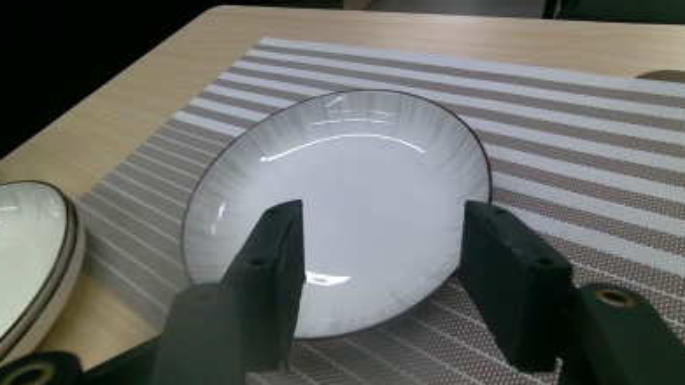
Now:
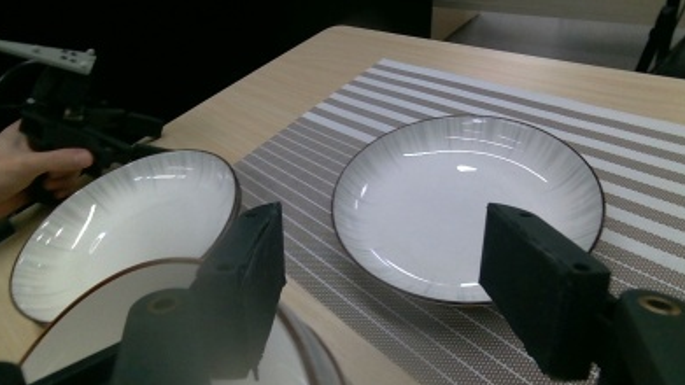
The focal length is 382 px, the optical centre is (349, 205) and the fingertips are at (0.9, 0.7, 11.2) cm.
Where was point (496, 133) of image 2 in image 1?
[376, 109]
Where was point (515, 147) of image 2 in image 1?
[399, 123]
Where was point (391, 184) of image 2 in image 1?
[265, 187]
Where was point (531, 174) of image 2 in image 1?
[419, 151]
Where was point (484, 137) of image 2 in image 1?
[366, 115]
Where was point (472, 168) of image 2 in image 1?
[357, 154]
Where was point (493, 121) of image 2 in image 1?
[371, 95]
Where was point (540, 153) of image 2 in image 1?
[425, 125]
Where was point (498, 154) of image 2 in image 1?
[382, 134]
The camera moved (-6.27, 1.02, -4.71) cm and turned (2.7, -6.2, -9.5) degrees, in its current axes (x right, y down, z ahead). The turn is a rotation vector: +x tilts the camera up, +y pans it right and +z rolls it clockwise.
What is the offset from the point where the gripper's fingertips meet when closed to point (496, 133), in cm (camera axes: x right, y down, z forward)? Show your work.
Same point in image 1: (376, 109)
Lens distortion: small
Without the rotation = (376, 109) rotated by (-2.7, 6.2, 9.5) degrees = (432, 136)
Shift in x = 432 - 496 = -64 px
Pixels from centre = 432 - 349 = 83 px
Depth = (focal length * move right - pixels from centre * move ahead) / shift = (382 * (-6.27) - 83 * (-4.71)) / (-64) = (-2395.14 - (-390.93)) / (-64) = -2004.21 / (-64) = 31.3 cm
Right of the camera = (x - centre x) * depth / focal length = (496 - 349) * 31.3 / 382 = 12.0 cm
Down from the camera = (y - centre y) * depth / focal length = (133 - 205) * 31.3 / 382 = -5.9 cm
Offset = (right, down, depth) - fingertips = (12.0, -5.9, 31.3) - (0.9, 0.7, 11.2) = (11.1, -6.6, 20.1) cm
Is that point where the fingertips would close? no
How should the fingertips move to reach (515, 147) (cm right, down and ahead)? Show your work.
Same point in image 1: (399, 123)
Lens distortion: small
Without the rotation = (399, 123) rotated by (-2.7, 6.2, 9.5) degrees = (453, 153)
Shift in x = 453 - 515 = -62 px
Pixels from centre = 453 - 349 = 104 px
Depth = (focal length * move right - pixels from centre * move ahead) / shift = (382 * (-6.27) - 104 * (-4.71)) / (-62) = (-2395.14 - (-489.84)) / (-62) = -1905.3 / (-62) = 30.7 cm
Right of the camera = (x - centre x) * depth / focal length = (515 - 349) * 30.7 / 382 = 13.3 cm
Down from the camera = (y - centre y) * depth / focal length = (147 - 205) * 30.7 / 382 = -4.7 cm
Offset = (right, down, depth) - fingertips = (13.3, -4.7, 30.7) - (0.9, 0.7, 11.2) = (12.4, -5.4, 19.5) cm
Is that point where the fingertips would close? no
